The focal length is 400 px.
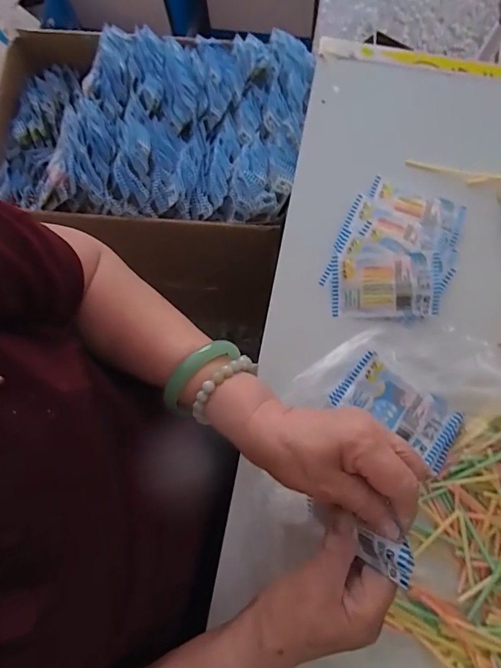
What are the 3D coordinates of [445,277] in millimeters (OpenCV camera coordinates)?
(201, -58, 403)

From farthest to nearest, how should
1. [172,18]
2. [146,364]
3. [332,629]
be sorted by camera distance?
1. [172,18]
2. [146,364]
3. [332,629]

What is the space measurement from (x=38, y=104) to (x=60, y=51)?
9.4 cm

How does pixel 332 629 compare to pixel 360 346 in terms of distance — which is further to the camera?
pixel 360 346

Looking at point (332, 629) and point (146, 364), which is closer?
point (332, 629)

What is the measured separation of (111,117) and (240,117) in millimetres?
180

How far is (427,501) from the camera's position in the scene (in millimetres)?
371

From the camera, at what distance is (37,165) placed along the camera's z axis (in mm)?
612

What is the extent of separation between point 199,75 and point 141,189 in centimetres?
19.4

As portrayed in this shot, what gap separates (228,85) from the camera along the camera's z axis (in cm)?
57.0

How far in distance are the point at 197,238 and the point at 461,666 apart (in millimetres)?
536

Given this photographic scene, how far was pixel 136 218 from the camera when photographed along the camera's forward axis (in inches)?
21.25

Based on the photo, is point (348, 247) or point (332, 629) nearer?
point (332, 629)

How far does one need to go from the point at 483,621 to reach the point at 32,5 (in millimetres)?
1192

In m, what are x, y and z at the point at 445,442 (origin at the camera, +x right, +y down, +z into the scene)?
(0.184, 0.102, 0.368)

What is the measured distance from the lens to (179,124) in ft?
1.861

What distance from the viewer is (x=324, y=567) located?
0.893 ft

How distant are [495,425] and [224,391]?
0.273m

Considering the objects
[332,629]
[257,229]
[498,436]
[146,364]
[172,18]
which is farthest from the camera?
[172,18]

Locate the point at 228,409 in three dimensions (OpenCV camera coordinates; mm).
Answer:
(-15, 56, 295)

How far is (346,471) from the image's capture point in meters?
0.256

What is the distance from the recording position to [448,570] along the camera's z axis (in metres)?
0.354

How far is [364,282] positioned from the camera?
1.326ft
